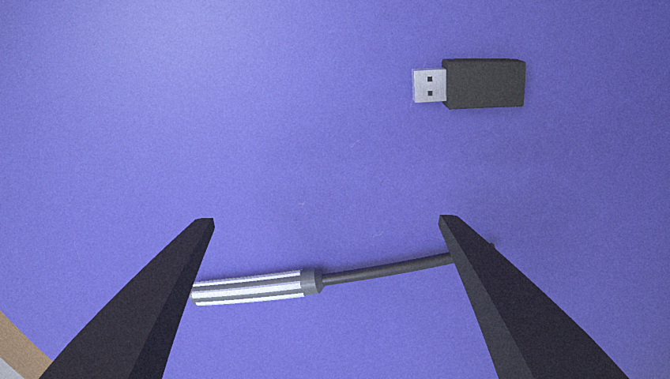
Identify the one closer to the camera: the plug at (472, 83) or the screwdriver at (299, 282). plug
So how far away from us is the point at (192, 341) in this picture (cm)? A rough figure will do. 20
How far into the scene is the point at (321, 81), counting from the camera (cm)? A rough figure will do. 12
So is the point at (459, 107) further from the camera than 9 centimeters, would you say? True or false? true
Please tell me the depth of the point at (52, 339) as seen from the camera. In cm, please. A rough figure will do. 23
